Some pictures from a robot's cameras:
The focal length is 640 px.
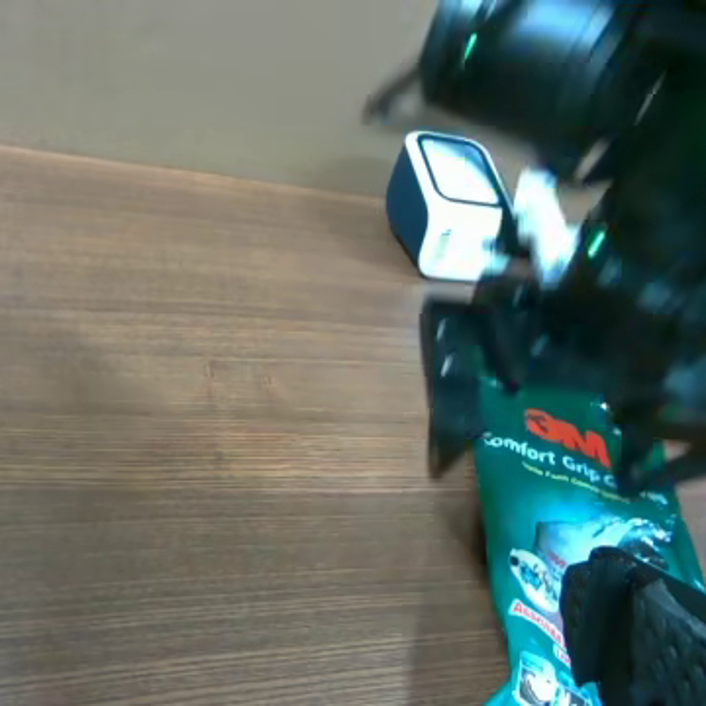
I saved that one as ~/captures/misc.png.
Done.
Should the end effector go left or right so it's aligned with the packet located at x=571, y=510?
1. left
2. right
2
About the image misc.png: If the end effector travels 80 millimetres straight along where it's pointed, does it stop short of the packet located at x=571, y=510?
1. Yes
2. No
1
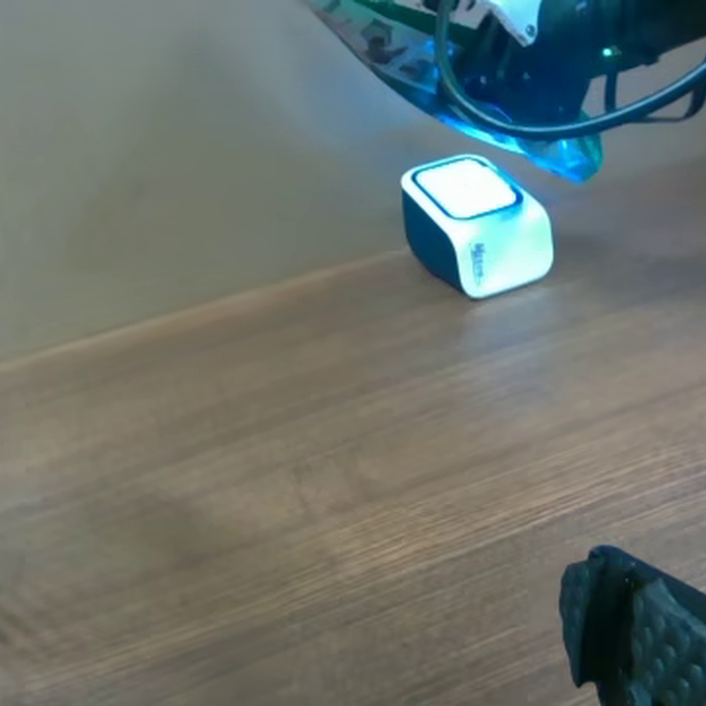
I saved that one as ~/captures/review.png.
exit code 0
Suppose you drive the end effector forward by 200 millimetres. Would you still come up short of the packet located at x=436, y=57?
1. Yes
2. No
1
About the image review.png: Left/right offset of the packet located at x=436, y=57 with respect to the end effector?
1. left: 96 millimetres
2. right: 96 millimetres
2
